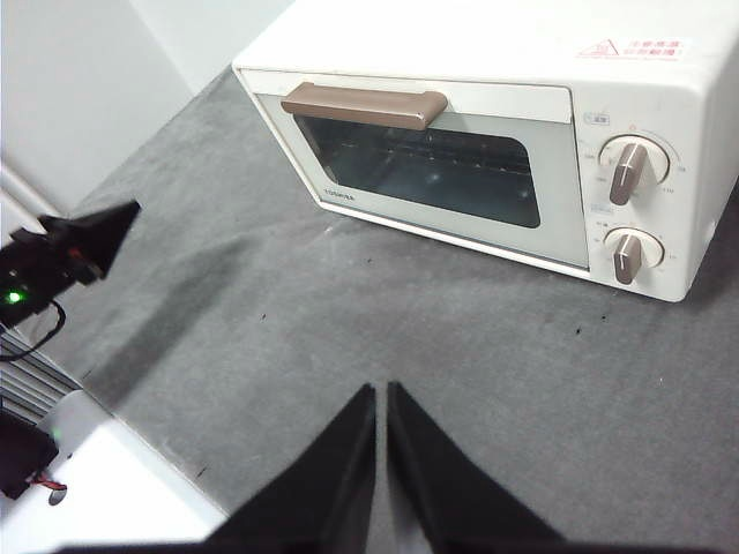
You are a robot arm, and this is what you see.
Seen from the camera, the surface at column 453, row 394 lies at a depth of 409 mm.
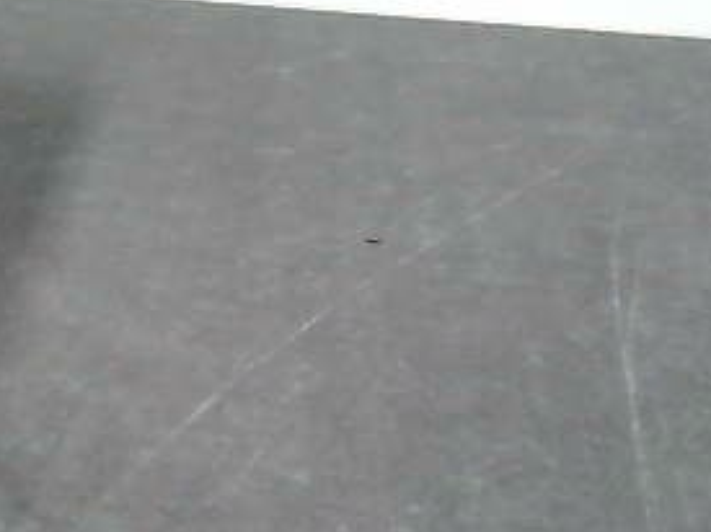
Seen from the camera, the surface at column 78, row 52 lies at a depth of 590 mm.
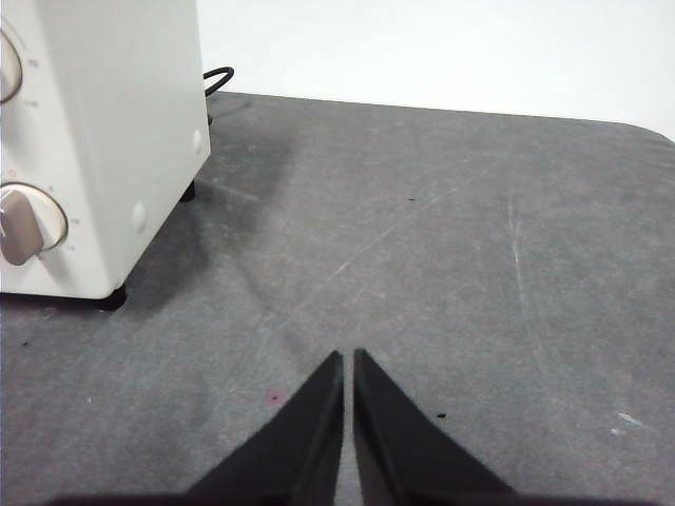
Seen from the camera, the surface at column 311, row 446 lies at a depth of 77 mm.
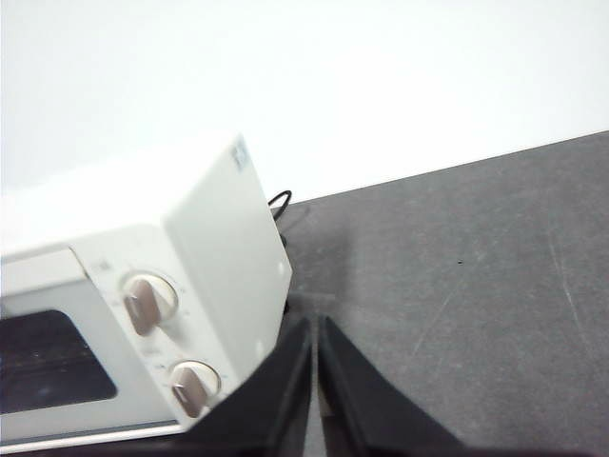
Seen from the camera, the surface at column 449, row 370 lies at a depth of 349 mm.
